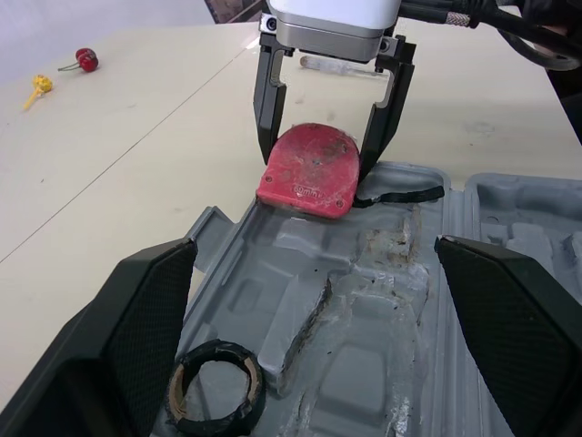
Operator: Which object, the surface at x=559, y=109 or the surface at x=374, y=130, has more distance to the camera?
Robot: surface at x=559, y=109
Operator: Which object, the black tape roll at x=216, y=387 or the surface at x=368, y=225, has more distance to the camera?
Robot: surface at x=368, y=225
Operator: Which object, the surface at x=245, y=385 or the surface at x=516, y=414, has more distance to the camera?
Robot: surface at x=245, y=385
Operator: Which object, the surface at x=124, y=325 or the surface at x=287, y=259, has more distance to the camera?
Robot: surface at x=287, y=259
